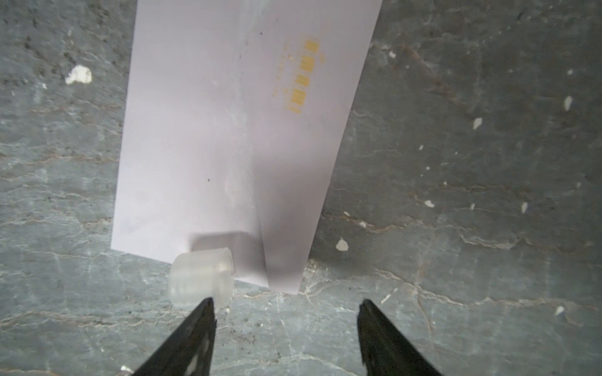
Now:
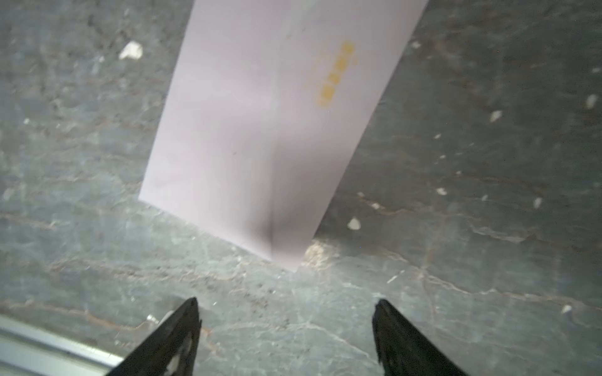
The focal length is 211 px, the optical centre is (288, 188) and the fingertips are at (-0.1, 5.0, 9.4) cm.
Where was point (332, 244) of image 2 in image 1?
[320, 268]
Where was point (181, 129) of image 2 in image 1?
[144, 159]
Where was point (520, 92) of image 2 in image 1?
[500, 98]
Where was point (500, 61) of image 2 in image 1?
[478, 67]
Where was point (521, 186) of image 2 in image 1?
[507, 192]
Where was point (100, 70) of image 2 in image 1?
[43, 98]
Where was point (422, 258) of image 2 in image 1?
[415, 274]
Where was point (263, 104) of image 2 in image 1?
[230, 120]
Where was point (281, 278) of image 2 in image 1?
[268, 309]
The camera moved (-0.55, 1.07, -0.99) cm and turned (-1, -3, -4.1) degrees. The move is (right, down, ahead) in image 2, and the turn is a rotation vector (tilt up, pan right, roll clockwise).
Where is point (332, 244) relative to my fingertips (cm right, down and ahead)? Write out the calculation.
In image 1: (320, 268)
Lens distortion: small
Corrected for the turn = (320, 268) rotated by (1, 3, 4.1) degrees = (325, 267)
Parallax in y = 267 - 244 = 23 px
Pixels from centre = 267 - 188 = 79 px
Depth = (focal length * move down - pixels from centre * move ahead) / parallax = (211 * 1.07 - 79 * (-0.99)) / 23 = (225.77 - (-78.21)) / 23 = 303.98 / 23 = 13.2 cm
Right of the camera: about 2.8 cm
Down from the camera: about 3.3 cm
From the fingertips = (right, down, depth) - fingertips = (2.8, 3.3, 13.2) - (-0.1, 5.0, 9.4) = (2.9, -1.7, 3.8) cm
If I closed now, would that point be between the fingertips? no
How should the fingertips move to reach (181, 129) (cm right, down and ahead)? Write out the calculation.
In image 1: (144, 159)
Lens distortion: small
Corrected for the turn = (144, 159) rotated by (1, 3, 4.1) degrees = (162, 147)
Parallax in x = 162 - 181 = -19 px
Pixels from centre = 162 - 288 = -126 px
Depth = (focal length * move right - pixels from centre * move ahead) / parallax = (211 * (-0.55) - (-126) * (-0.99)) / (-19) = (-116.05 - 124.74) / (-19) = -240.79 / (-19) = 12.7 cm
Right of the camera: about -6.4 cm
Down from the camera: about -3.3 cm
From the fingertips = (right, down, depth) - fingertips = (-6.4, -3.3, 12.7) - (-0.1, 5.0, 9.4) = (-6.3, -8.3, 3.3) cm
If I closed now, would that point be between the fingertips? no
